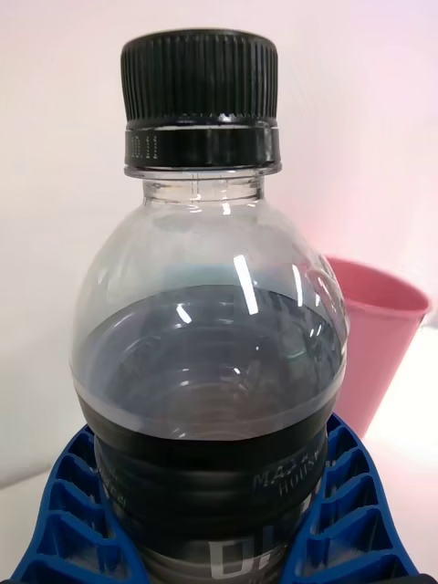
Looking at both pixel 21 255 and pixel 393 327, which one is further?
pixel 393 327

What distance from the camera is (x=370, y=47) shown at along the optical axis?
391 millimetres

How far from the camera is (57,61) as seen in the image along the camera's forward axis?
23.7 cm

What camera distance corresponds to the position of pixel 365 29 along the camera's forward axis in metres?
0.376

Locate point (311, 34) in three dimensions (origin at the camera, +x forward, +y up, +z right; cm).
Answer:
(34.0, 24.9, 9.0)

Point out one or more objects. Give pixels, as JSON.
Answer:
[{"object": "black screw cap", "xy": [201, 74]}]

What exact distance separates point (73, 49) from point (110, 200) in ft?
0.342

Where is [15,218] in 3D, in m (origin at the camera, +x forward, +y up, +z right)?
(0.262, 0.055, -0.148)

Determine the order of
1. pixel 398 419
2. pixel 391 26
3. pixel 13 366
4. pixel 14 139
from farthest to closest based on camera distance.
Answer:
pixel 398 419
pixel 391 26
pixel 13 366
pixel 14 139

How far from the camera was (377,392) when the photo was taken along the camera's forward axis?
0.389 meters

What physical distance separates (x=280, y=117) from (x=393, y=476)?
45.2 cm

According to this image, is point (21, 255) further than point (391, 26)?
No

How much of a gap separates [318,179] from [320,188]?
13 millimetres

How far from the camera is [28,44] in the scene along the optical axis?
225 mm

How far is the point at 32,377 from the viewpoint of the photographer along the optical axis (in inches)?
12.65

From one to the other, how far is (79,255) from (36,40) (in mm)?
149

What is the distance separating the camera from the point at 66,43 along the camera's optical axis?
0.235m

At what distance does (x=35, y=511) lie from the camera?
1.108ft
